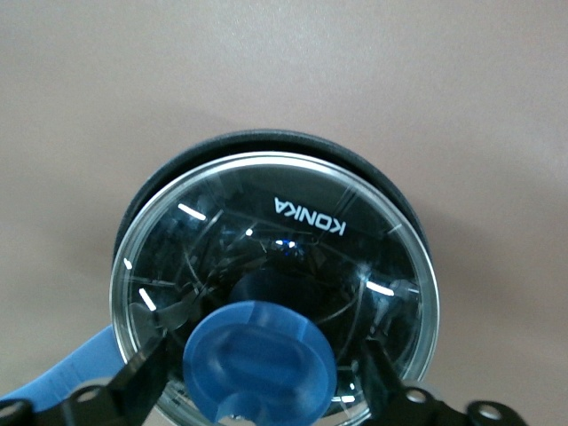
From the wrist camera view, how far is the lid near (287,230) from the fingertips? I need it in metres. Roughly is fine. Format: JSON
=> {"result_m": 0.06}
